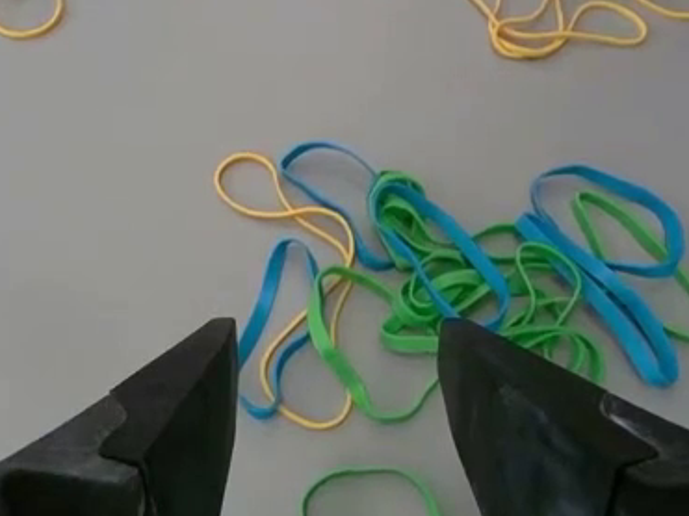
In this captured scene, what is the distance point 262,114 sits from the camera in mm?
296

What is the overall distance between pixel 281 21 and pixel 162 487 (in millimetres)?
308

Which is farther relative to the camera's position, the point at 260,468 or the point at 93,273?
the point at 93,273

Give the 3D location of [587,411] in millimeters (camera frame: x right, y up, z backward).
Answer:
(28, -18, -73)

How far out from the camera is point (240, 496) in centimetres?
21.2

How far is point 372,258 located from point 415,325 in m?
0.035

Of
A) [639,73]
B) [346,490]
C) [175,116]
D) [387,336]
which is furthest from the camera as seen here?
[639,73]

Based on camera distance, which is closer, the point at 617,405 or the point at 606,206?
the point at 617,405

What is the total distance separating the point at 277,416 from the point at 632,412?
169 millimetres

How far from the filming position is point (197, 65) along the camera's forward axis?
1.015 feet

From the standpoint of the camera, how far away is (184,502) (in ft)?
0.233

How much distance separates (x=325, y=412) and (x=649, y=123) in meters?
0.212

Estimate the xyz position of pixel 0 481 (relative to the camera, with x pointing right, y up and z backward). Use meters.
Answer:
(-0.020, -0.013, -0.034)

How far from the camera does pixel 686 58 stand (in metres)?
0.328

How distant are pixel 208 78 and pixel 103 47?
6.5 centimetres

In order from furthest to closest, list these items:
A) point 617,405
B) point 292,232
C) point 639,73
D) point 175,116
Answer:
point 639,73
point 175,116
point 292,232
point 617,405

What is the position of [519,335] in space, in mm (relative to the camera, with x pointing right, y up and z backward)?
(65, -29, -235)

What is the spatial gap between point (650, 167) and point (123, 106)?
0.839 ft

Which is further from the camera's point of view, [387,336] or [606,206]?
[606,206]

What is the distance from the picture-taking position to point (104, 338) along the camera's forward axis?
23.6 cm

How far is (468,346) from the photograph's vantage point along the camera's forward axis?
0.095 m

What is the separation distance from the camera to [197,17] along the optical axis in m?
0.327

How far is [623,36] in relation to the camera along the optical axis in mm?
334
